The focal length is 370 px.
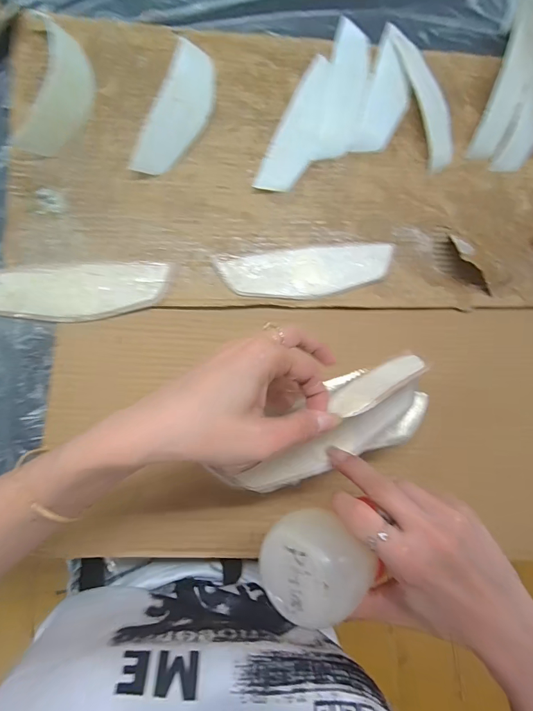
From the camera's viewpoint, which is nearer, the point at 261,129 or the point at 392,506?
the point at 392,506

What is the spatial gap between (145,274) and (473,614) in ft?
1.14

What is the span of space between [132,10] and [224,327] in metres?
0.33

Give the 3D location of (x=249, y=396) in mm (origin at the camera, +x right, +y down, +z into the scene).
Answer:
(-10, 23, 208)

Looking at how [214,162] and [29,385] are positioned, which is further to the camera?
[214,162]

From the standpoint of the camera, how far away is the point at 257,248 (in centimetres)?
35.9

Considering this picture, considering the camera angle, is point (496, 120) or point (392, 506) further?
point (496, 120)

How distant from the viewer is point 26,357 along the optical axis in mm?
324

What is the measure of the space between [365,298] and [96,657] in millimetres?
337

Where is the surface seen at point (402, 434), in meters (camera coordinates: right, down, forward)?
(0.112, 0.066, 0.304)

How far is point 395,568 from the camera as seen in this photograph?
217 mm

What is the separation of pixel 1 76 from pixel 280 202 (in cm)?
28.3

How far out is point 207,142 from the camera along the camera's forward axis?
0.36 meters

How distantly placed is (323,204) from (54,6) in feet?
1.05

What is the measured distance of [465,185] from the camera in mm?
390

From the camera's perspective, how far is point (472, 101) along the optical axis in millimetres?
406

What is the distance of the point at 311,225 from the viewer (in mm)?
369

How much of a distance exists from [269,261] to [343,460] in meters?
0.20

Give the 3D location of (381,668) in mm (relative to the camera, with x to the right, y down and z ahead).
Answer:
(331, 902, 1061)

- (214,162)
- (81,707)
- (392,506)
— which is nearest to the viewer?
(81,707)

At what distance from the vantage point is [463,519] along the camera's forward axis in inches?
9.01

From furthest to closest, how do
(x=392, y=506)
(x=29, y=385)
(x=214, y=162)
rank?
1. (x=214, y=162)
2. (x=29, y=385)
3. (x=392, y=506)

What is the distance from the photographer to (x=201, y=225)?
0.35 m
